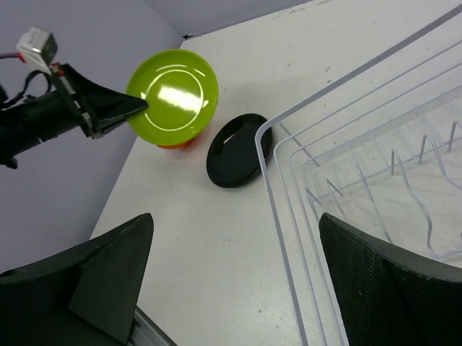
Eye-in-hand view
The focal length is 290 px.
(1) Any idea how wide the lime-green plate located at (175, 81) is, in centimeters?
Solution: About 12.7 centimeters.
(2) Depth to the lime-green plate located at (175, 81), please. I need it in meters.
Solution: About 0.445 meters.
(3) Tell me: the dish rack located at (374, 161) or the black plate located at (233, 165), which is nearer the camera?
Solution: The dish rack.
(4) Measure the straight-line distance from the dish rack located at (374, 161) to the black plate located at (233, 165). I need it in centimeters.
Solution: About 23.9 centimeters.
